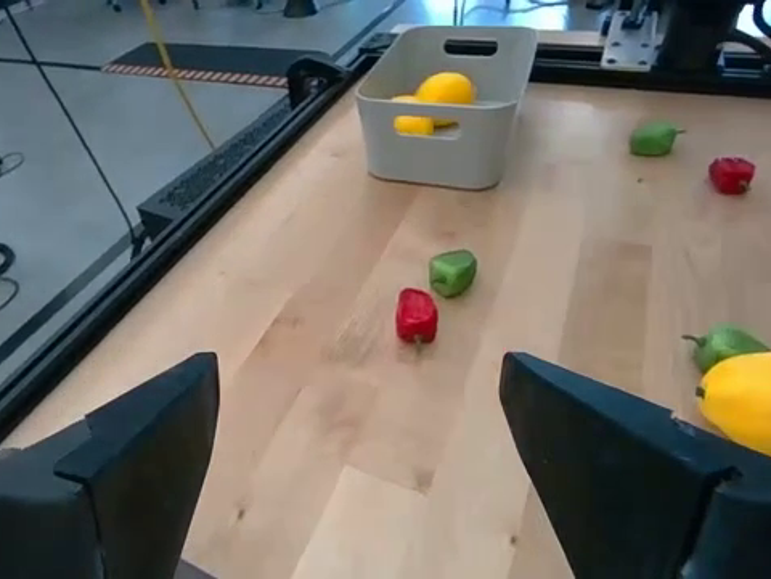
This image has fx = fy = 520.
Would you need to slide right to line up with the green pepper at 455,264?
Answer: Yes
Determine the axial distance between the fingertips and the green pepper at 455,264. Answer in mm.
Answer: 258
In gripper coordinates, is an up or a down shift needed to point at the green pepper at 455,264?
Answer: down
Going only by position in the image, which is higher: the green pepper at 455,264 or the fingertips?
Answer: The green pepper at 455,264
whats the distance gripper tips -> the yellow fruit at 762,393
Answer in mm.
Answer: 254
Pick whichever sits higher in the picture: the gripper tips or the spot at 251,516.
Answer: The gripper tips
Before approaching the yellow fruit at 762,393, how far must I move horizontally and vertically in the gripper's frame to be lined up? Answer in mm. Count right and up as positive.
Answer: [208, -75]
